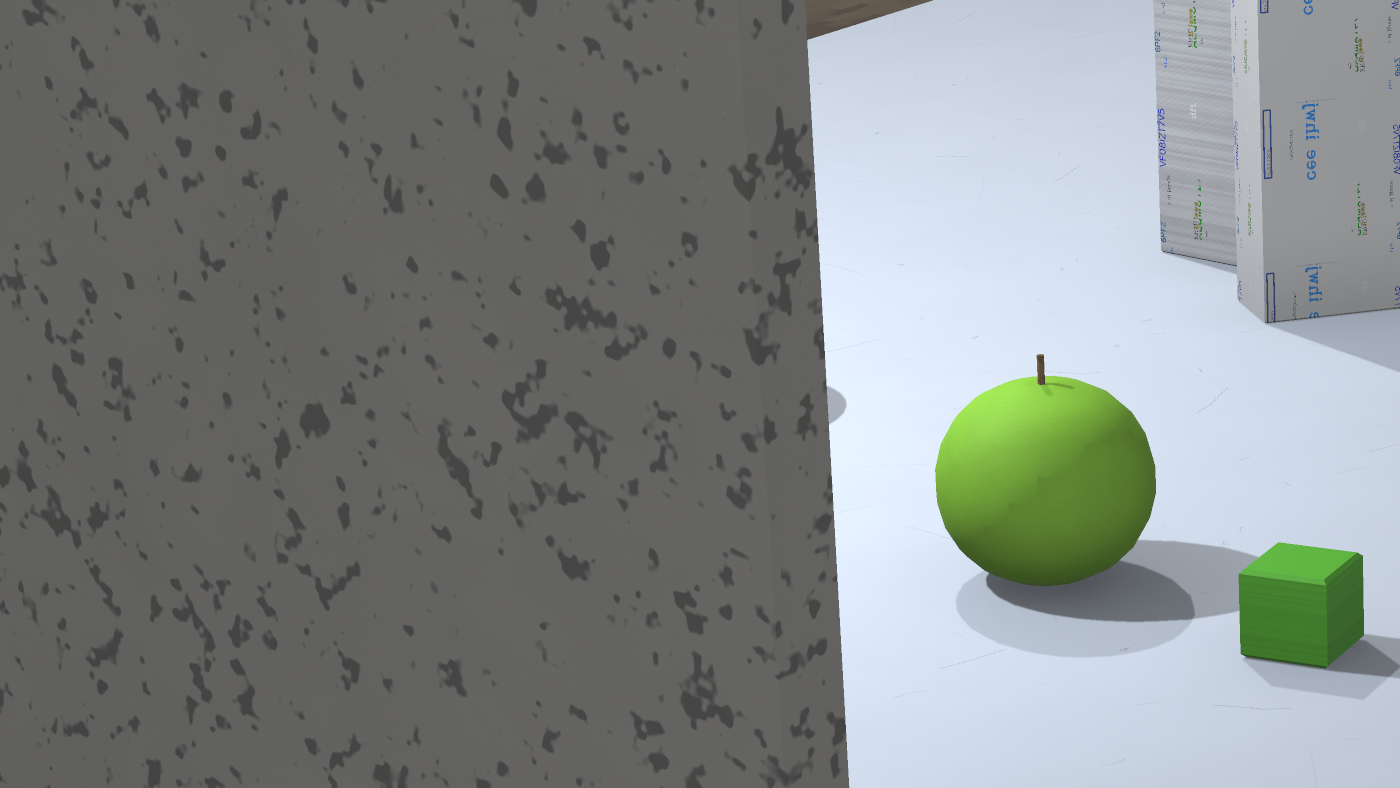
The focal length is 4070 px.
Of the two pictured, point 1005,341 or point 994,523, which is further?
point 1005,341

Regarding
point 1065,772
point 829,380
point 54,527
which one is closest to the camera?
point 54,527

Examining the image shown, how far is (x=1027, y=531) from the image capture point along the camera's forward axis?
1361 millimetres

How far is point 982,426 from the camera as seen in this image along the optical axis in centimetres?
137.2

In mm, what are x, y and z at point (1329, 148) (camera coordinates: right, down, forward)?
(256, -100, 1660)

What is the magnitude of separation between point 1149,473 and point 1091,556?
3.5cm

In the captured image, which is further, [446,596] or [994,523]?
[994,523]

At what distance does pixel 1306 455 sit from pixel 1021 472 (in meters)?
0.19

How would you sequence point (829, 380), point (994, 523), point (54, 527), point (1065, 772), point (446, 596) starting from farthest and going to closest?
1. point (829, 380)
2. point (994, 523)
3. point (1065, 772)
4. point (54, 527)
5. point (446, 596)

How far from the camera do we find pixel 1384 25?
164.9 centimetres

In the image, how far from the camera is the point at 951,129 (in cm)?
203.4

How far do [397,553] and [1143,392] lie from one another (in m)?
0.76

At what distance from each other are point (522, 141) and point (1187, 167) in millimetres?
978

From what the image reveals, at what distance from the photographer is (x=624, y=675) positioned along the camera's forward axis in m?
0.84

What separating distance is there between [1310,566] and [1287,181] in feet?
1.25

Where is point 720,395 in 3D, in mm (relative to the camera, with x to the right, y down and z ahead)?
(4, 0, 806)

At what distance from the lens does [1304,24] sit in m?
1.64

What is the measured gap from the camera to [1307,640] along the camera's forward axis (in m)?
1.30

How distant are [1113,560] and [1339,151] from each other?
0.34 metres

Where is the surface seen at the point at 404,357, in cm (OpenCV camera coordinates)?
(-6.3, -0.8, 86.4)

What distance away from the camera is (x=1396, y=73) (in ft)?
5.43

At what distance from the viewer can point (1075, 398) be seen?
1.37m
